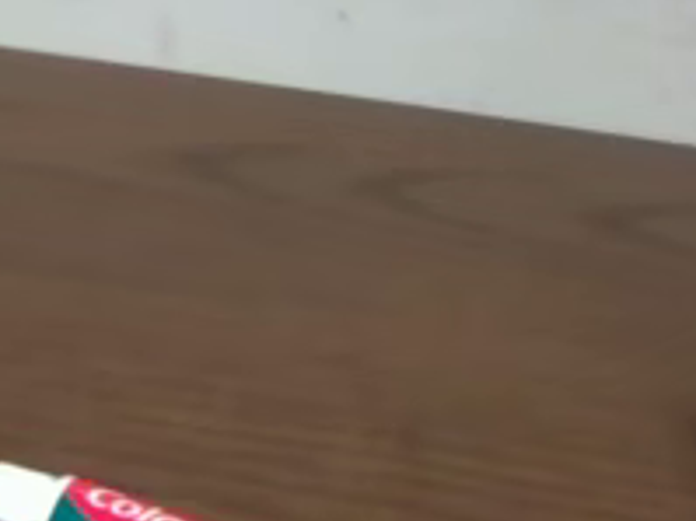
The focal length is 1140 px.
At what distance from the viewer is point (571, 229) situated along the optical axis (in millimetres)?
525

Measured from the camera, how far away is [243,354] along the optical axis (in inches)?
16.10

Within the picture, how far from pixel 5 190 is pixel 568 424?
25.1cm

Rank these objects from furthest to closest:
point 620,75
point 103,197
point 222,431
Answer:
point 620,75
point 103,197
point 222,431

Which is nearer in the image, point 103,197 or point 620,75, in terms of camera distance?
point 103,197

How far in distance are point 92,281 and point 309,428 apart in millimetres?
110

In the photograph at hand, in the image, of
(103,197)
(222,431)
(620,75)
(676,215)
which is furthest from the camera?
(620,75)

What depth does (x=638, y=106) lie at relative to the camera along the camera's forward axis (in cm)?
62.0

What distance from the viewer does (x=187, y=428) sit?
37.2cm

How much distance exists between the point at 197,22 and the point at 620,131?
23.8cm

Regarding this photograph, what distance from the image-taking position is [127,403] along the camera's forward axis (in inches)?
14.86

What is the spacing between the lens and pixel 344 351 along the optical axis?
1.377ft

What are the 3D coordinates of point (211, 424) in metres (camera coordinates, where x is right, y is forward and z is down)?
(-0.044, 0.375, 0.054)

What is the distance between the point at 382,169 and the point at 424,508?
22.9cm

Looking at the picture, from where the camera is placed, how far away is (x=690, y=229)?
0.544 metres

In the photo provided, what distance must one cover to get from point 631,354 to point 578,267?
0.064m

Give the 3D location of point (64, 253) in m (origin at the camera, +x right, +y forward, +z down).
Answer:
(-0.110, 0.447, -0.003)

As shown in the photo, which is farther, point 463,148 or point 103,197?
point 463,148

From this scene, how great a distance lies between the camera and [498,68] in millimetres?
606

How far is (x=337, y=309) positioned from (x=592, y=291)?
116mm

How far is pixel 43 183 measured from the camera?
0.488m

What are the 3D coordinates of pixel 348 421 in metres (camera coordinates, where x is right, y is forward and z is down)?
(0.000, 0.386, 0.055)

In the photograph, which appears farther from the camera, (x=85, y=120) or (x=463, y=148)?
(x=463, y=148)
